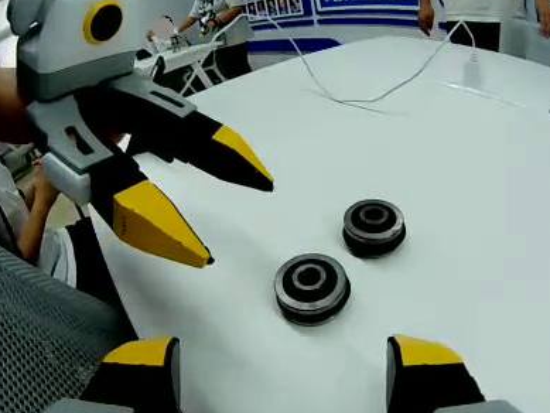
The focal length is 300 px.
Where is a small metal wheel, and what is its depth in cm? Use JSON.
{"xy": [313, 289], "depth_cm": 15.6}
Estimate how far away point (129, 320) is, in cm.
18.3
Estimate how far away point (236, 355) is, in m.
0.151
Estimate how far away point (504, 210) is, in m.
0.203
